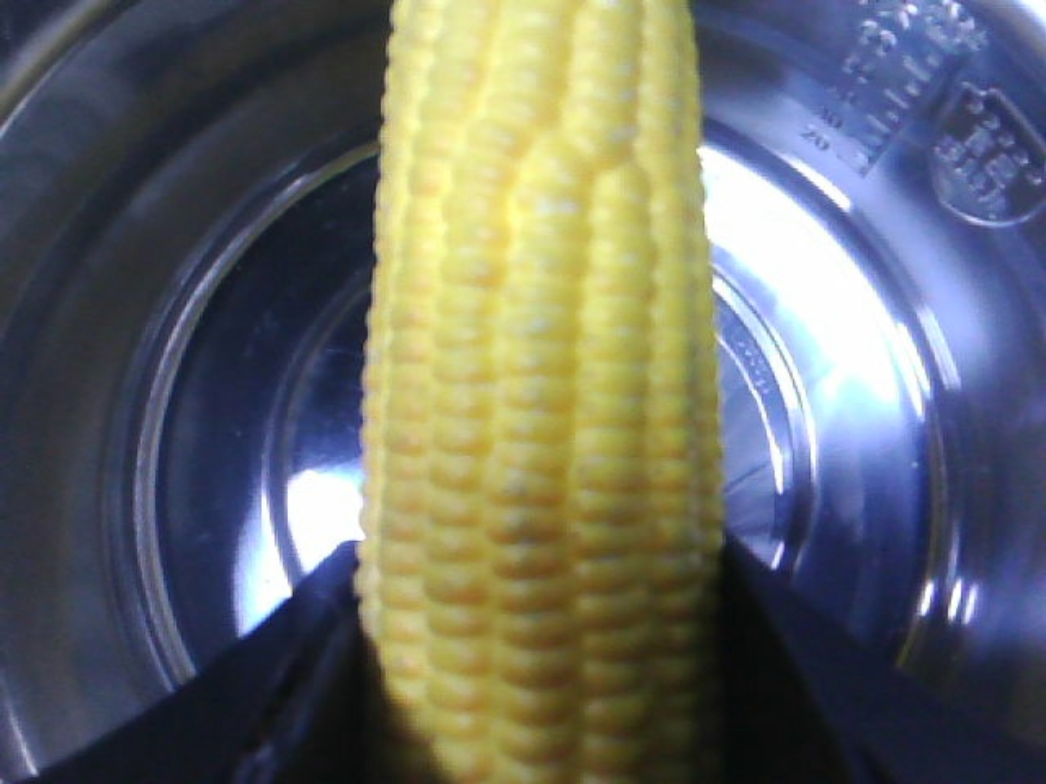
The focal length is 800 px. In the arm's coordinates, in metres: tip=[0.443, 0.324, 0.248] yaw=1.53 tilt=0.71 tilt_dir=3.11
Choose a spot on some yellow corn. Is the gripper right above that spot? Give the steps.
Yellow corn: pixel (540, 410)
Spot straight below the gripper: (538, 593)
Offset right in the image ≈ 0.000 m
Offset up in the image ≈ 0.014 m
Image right, in the arm's axes = (cos(yaw), sin(yaw)) = (cos(1.53), sin(1.53)) = (0.041, 0.999)
Image up, in the arm's axes = (-sin(yaw), cos(yaw)) = (-0.999, 0.041)
Move = offset right × image right + offset up × image up = 0.000 × (0.041, 0.999) + 0.014 × (-0.999, 0.041) = (-0.014, 0.001) m
Target = tip + move = (0.443, 0.324) + (-0.014, 0.001) = (0.429, 0.325) m
Distance to move = √((-0.014)² + 0.001²) = 0.014 m
Lined up (within 0.02 m)? 0.014 < 0.02, so yes
